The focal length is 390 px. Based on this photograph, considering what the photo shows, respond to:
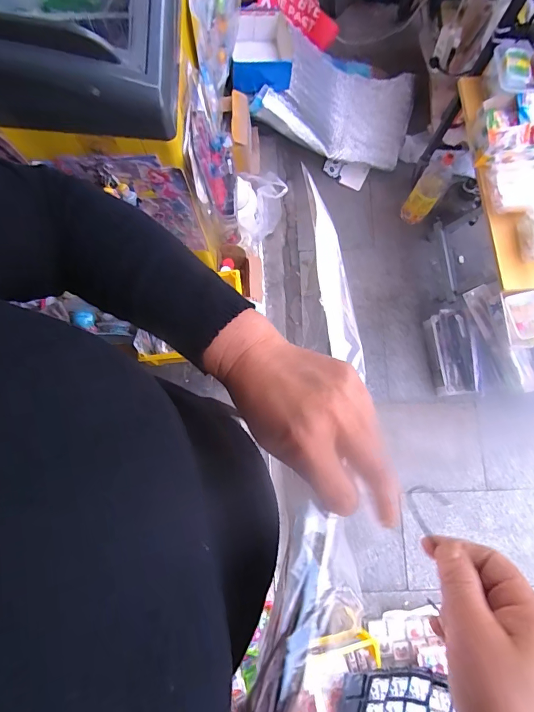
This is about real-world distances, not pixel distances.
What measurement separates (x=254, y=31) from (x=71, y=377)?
1472 millimetres

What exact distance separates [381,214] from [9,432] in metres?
1.451

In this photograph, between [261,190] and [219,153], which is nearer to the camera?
[219,153]

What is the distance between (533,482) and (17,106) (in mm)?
1610

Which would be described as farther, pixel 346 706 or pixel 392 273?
pixel 392 273

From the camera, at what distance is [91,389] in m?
0.360

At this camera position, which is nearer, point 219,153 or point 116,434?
point 116,434

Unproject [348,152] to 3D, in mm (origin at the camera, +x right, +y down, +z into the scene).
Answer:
(304, -759, 1453)

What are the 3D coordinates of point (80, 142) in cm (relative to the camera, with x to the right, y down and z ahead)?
(-29.9, -34.3, 62.5)

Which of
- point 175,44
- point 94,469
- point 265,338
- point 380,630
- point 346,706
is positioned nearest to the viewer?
point 265,338

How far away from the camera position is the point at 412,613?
46.93 inches

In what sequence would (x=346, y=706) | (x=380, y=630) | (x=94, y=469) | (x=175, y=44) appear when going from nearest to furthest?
1. (x=94, y=469)
2. (x=175, y=44)
3. (x=346, y=706)
4. (x=380, y=630)

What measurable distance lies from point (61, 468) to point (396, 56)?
1751mm

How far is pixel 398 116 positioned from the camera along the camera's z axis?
147.8cm

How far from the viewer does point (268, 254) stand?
4.539ft

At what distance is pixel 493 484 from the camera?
1.270m

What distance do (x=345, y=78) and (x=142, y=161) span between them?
3.797 ft

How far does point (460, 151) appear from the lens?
131.4 centimetres

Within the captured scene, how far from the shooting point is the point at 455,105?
123.1 cm

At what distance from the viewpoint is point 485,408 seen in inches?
51.52

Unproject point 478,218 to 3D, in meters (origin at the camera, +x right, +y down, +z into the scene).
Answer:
(0.720, -0.469, 1.326)

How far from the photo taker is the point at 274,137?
1407 millimetres

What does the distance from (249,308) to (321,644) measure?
1190 mm
